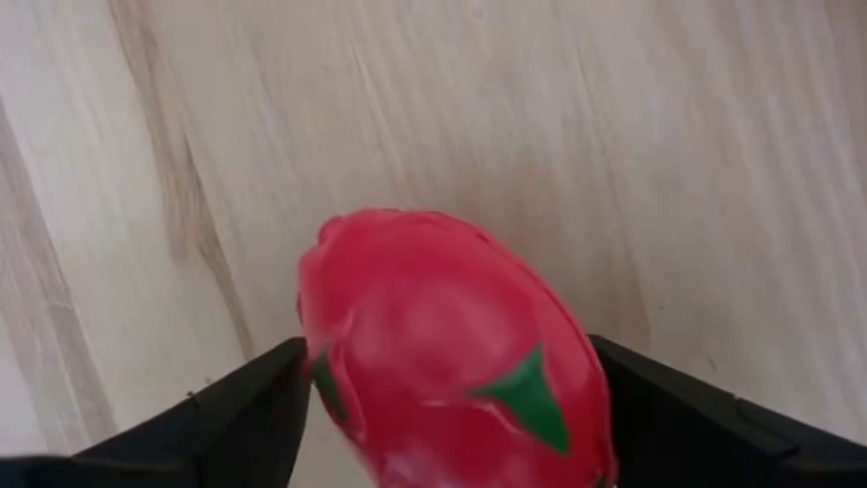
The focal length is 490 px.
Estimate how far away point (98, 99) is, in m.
0.123
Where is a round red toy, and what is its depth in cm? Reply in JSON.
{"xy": [461, 382], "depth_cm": 7.2}
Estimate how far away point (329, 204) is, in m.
0.117
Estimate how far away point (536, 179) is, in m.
0.108
